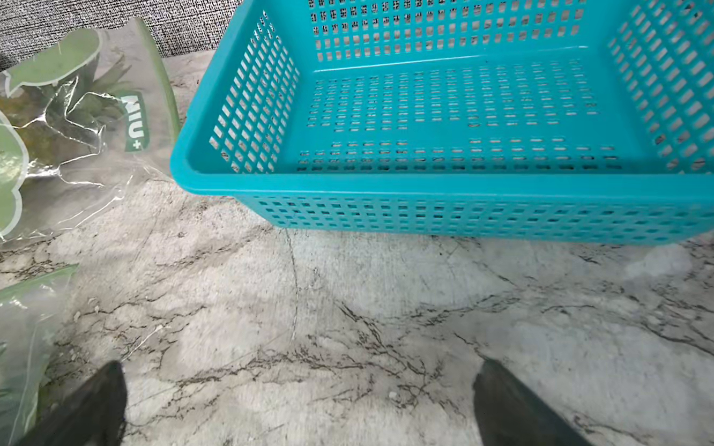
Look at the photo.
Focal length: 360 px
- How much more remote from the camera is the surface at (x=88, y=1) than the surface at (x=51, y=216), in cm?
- ~9.9 centimeters
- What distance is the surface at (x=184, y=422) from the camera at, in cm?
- ~24.6 centimeters
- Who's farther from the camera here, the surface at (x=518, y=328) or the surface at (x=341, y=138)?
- the surface at (x=341, y=138)
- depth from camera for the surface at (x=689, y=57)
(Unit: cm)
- ~27.5 centimeters
